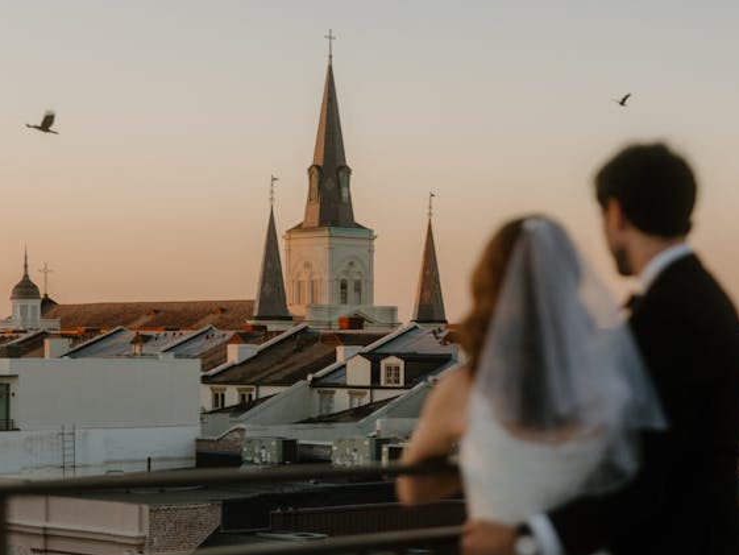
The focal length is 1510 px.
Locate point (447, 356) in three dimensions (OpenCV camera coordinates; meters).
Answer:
(3.54, 3.60, 68.73)

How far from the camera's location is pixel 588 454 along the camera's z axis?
9.89ft

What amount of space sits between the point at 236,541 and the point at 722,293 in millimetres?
33878

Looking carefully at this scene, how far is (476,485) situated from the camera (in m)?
3.08

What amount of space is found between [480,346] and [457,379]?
4.2 inches

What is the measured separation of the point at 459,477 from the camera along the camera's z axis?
3507 millimetres

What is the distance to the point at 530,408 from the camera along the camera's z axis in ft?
9.72

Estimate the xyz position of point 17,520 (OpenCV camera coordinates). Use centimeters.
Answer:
(-820, 565, 3543)

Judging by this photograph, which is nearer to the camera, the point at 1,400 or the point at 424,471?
the point at 424,471

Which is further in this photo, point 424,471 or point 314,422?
point 314,422

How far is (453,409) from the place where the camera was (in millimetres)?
3115

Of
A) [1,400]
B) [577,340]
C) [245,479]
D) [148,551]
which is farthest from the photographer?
[1,400]

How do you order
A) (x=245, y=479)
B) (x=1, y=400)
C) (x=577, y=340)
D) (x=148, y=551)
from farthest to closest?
(x=1, y=400) → (x=148, y=551) → (x=245, y=479) → (x=577, y=340)

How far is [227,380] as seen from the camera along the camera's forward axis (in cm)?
7663

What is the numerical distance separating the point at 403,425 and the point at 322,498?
15973 millimetres

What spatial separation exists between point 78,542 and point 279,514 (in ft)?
16.5

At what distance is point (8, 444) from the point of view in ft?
182

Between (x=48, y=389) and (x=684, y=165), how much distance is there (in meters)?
58.4

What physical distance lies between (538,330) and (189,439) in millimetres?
60372

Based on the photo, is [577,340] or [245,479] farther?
[245,479]

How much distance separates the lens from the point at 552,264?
297 cm

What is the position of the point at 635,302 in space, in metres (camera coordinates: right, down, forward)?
(0.57, 0.05, 3.24)

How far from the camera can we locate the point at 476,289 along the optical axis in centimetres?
303
